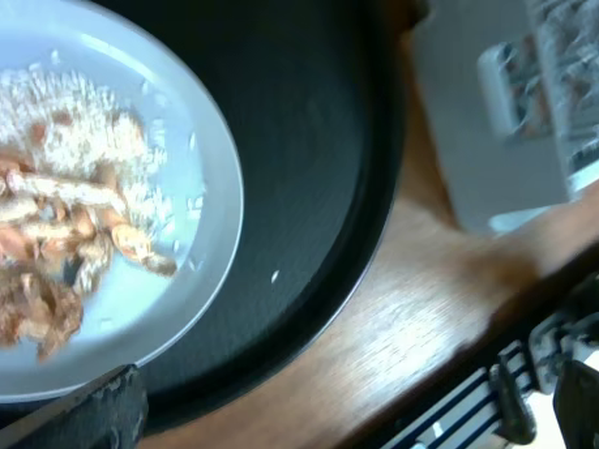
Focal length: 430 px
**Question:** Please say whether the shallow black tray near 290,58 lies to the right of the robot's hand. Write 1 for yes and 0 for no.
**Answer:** 0

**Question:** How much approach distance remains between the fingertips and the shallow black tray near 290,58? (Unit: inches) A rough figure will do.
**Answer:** 9in

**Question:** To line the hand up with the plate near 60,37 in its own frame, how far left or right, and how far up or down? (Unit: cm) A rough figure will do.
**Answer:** 14cm left, then 7cm up

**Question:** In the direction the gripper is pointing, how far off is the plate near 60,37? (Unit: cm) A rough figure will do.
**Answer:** 16cm

